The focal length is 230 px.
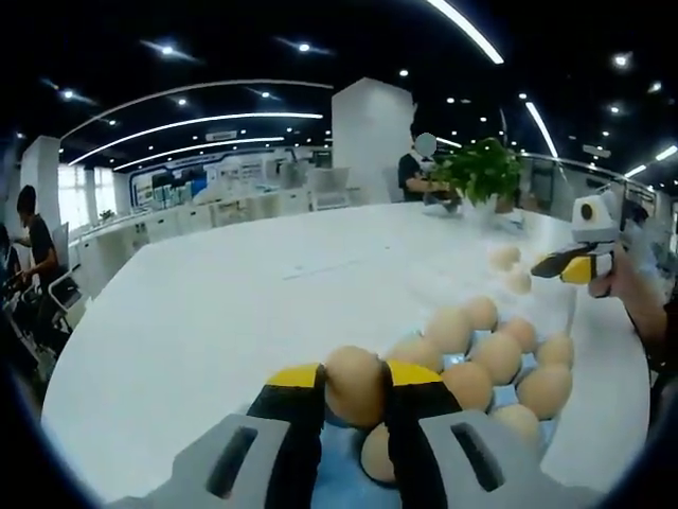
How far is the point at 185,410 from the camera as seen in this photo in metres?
0.120

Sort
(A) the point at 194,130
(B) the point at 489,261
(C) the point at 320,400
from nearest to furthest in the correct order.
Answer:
(C) the point at 320,400
(B) the point at 489,261
(A) the point at 194,130

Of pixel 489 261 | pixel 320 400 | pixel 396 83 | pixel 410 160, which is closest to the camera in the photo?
pixel 320 400

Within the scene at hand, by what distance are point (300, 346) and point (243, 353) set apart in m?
0.062

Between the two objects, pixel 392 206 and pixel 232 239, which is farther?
pixel 392 206

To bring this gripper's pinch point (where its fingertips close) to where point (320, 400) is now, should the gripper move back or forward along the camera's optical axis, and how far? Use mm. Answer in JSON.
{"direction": "back", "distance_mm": 44}

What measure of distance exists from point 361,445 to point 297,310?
208 millimetres

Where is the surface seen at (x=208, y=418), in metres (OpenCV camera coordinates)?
(-0.113, 0.129, 0.120)

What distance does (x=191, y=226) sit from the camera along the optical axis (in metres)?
1.969

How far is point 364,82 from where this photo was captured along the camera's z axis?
266.6 cm

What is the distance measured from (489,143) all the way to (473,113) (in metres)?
4.482

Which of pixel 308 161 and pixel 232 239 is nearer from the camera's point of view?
pixel 232 239

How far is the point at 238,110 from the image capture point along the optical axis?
3.447m

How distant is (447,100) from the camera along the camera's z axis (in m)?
3.187

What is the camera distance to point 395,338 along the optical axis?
0.739 ft

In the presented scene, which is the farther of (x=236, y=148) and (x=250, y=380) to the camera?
(x=236, y=148)

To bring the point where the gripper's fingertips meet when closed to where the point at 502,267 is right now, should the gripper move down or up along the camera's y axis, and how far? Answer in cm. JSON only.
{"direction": "up", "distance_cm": 3.6}

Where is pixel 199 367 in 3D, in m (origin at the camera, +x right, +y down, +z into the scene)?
(-0.151, 0.110, 0.172)

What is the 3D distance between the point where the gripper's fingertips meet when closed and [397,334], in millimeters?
126

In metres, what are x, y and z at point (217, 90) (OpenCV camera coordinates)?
(-2.312, -2.977, 2.634)

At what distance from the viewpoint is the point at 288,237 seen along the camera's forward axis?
0.613 meters

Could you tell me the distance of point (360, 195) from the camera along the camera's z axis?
312.5cm

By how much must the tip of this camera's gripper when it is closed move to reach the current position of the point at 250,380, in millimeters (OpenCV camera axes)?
(-86, 59, 44)

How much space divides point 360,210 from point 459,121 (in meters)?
4.311

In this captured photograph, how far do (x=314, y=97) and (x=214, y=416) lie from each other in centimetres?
484.9

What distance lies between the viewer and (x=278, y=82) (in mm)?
2844

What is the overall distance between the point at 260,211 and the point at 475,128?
4.472 m
